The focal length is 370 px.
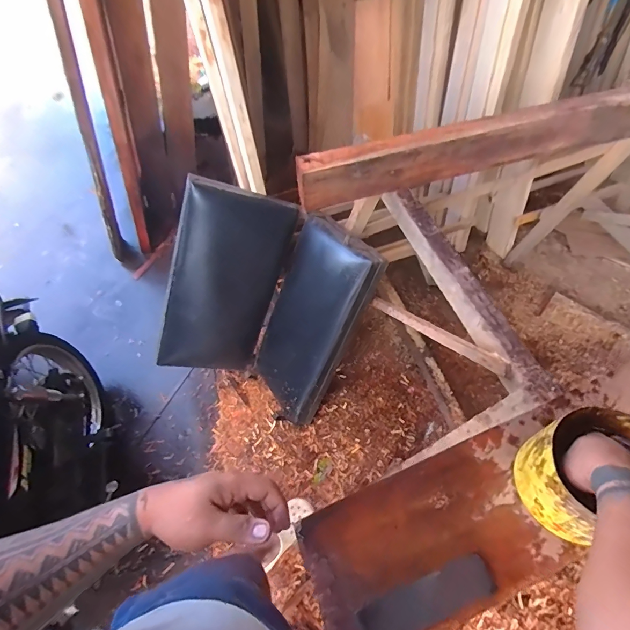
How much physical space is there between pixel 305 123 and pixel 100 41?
0.962m

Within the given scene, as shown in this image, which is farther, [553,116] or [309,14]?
[309,14]

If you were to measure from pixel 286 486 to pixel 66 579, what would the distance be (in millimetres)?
1015

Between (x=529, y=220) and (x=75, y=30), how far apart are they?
1.833 metres

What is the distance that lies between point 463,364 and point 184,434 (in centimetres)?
113.4

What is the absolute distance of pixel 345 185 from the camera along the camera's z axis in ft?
3.191

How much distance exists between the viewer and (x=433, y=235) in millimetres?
915

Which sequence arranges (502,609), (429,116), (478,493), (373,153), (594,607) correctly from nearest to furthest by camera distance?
(594,607) < (478,493) < (373,153) < (502,609) < (429,116)

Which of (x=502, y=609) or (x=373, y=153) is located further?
(x=502, y=609)

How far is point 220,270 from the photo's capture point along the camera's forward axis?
3.975 ft

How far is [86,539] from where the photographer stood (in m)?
0.352

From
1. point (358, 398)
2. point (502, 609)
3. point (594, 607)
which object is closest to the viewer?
point (594, 607)

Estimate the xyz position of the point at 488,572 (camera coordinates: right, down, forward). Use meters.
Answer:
(0.242, 0.360, 0.511)

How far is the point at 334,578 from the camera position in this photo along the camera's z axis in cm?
54.2

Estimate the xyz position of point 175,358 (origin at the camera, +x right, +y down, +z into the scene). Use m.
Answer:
(-0.509, 0.158, 1.338)

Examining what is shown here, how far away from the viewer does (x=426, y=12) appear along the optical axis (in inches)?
56.50

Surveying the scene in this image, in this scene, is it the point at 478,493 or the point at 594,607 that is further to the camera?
the point at 478,493

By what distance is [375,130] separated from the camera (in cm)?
188.0

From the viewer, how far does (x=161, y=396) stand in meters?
1.492

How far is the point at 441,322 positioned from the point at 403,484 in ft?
3.591

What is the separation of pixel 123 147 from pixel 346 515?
1.432m

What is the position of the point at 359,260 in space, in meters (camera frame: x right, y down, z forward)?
(0.129, -0.157, 1.056)

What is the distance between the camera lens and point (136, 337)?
1.602 meters
